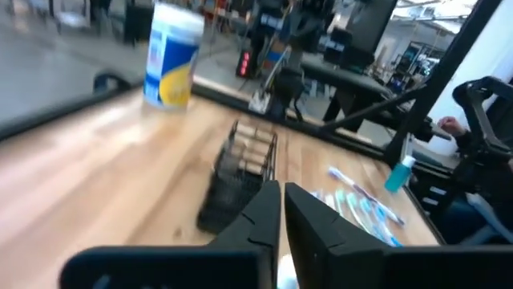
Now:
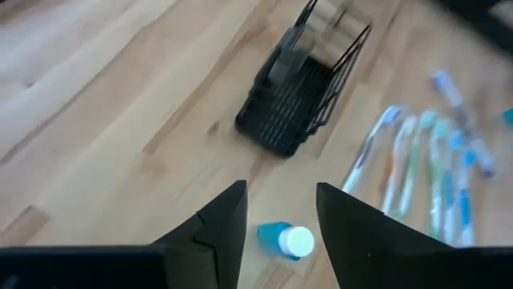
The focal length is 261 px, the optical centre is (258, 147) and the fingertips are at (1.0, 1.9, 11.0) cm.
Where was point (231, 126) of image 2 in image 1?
[193, 228]
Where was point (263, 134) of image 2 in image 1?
[221, 224]
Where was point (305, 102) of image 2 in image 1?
[250, 193]
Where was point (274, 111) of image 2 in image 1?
[227, 204]
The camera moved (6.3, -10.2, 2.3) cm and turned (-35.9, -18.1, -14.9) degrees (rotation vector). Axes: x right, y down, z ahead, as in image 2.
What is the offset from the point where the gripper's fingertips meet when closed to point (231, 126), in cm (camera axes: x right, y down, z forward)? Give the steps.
In image 1: (193, 228)
Lens distortion: small
Corrected for the turn = (193, 228) rotated by (35.9, 18.1, 14.9) degrees = (282, 51)
Disparity in y = 51 - 126 = -75 px
Pixels from centre = 51 - 147 = -96 px
Depth = (focal length * move down - pixels from centre * move ahead) / disparity = (261 * (-10.2) - (-96) * 2.3) / (-75) = (-2662.2 - (-220.8)) / (-75) = -2441.4 / (-75) = 32.6 cm
Right of the camera = (x - centre x) * depth / focal length = (231 - 258) * 32.6 / 261 = -3.4 cm
Down from the camera = (y - centre y) * depth / focal length = (126 - 147) * 32.6 / 261 = -2.6 cm
From the fingertips = (right, down, depth) - fingertips = (-3.4, -2.6, 32.6) - (1.0, 1.9, 11.0) = (-4.4, -4.5, 21.6) cm
Would closing now pinch that exact spot? no
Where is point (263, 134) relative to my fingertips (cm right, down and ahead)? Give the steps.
In image 1: (221, 224)
Lens distortion: small
Corrected for the turn = (221, 224) rotated by (35.9, 18.1, 14.9) degrees = (310, 54)
Disparity in y = 54 - 134 = -80 px
Pixels from centre = 54 - 147 = -93 px
Depth = (focal length * move down - pixels from centre * move ahead) / disparity = (261 * (-10.2) - (-93) * 2.3) / (-80) = (-2662.2 - (-213.9)) / (-80) = -2448.3 / (-80) = 30.6 cm
Right of the camera = (x - centre x) * depth / focal length = (263 - 258) * 30.6 / 261 = 0.6 cm
Down from the camera = (y - centre y) * depth / focal length = (134 - 147) * 30.6 / 261 = -1.5 cm
From the fingertips = (right, down, depth) - fingertips = (0.6, -1.5, 30.6) - (1.0, 1.9, 11.0) = (-0.4, -3.4, 19.6) cm
Would closing now pinch that exact spot? no
